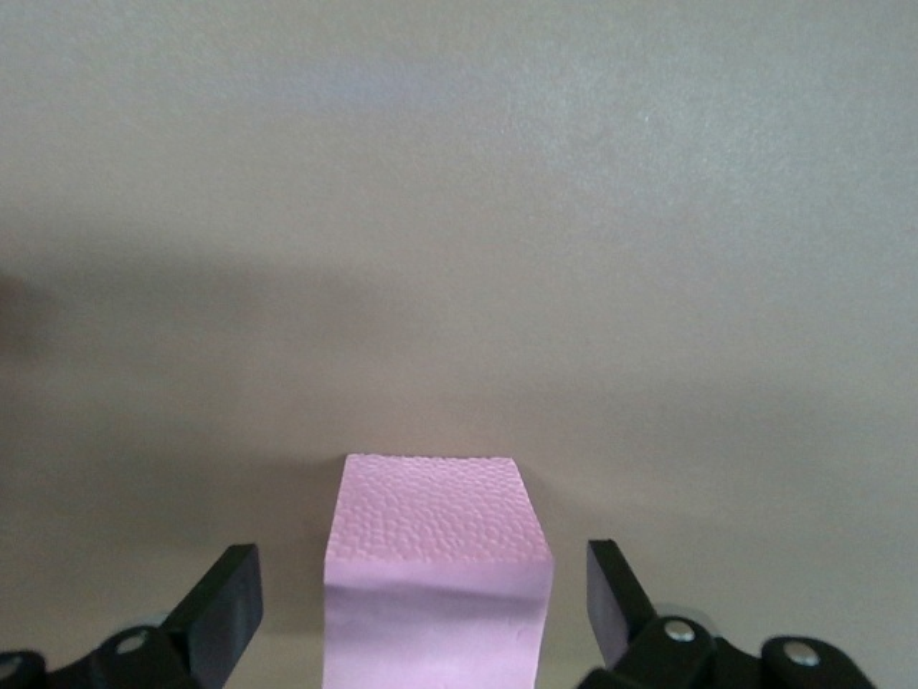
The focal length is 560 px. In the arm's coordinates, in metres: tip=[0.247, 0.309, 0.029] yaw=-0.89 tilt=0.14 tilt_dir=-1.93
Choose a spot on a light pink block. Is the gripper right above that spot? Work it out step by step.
Light pink block: at (441, 566)
Where the gripper would land: (425, 549)
Offset right in the picture ~ 0.004 m
Offset up in the picture ~ 0.011 m (measured in the arm's xy plane; from this camera angle, the point appears below the landing spot)
Picture right, in the arm's axes = (cos(yaw), sin(yaw)) = (cos(-0.89), sin(-0.89)) = (0.629, -0.777)
Picture up, in the arm's axes = (-sin(yaw), cos(yaw)) = (0.777, 0.629)
Move = offset right * picture right + offset up * picture up = 0.004 * (0.629, -0.777) + 0.011 * (0.777, 0.629) = (0.011, 0.004) m
New position = tip + move = (0.247, 0.309) + (0.011, 0.004) = (0.258, 0.313) m
Distance to move = sqrt(0.011**2 + 0.004**2) = 0.012 m
Lined up (within 0.02 m)? 0.012 < 0.02, so yes
